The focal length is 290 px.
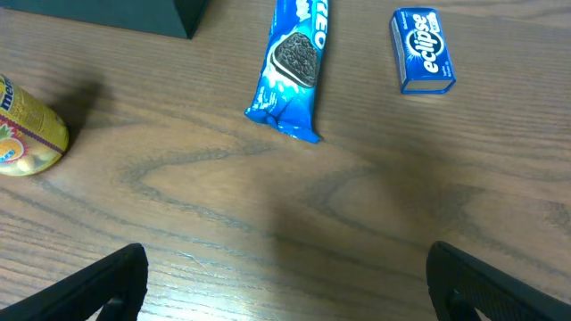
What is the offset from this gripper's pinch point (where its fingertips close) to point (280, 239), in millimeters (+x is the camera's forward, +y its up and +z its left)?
(105, -20, 1)

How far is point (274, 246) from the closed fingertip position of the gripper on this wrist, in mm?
106

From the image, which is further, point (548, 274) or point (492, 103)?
point (492, 103)

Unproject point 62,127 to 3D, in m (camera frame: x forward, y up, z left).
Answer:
(0.221, 0.025, 0.170)

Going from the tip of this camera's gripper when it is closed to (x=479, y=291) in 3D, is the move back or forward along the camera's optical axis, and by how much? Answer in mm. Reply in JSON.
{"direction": "back", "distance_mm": 27}

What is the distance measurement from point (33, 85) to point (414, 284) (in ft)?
1.125

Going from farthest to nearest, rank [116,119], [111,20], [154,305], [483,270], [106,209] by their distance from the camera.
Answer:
[111,20], [116,119], [106,209], [154,305], [483,270]

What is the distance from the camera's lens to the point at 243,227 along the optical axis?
7.98 inches

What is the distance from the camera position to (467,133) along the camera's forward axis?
0.229 m

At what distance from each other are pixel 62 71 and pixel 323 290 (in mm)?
284

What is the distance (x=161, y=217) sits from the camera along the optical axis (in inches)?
8.10

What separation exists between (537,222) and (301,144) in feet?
0.579

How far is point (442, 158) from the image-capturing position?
0.725 ft

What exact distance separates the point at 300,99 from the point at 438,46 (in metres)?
0.131

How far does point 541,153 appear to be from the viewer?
0.729ft

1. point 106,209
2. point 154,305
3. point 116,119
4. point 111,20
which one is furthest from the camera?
point 111,20

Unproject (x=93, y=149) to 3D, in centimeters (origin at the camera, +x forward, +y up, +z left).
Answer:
(22.6, 0.8, 14.9)

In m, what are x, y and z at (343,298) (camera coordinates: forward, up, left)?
(0.185, -0.089, -0.039)

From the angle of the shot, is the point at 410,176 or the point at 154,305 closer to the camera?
the point at 154,305

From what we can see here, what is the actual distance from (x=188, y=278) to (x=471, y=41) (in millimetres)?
312

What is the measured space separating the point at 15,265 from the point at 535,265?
0.349m

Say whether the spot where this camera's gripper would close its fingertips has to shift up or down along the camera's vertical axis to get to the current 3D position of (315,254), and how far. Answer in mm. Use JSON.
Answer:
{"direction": "down", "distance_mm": 30}

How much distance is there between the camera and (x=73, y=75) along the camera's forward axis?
0.832 feet

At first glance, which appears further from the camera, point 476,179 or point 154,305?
point 476,179

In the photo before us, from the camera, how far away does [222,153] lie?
0.224 meters

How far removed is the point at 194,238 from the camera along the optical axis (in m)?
0.200

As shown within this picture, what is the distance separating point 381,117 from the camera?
23.5 cm
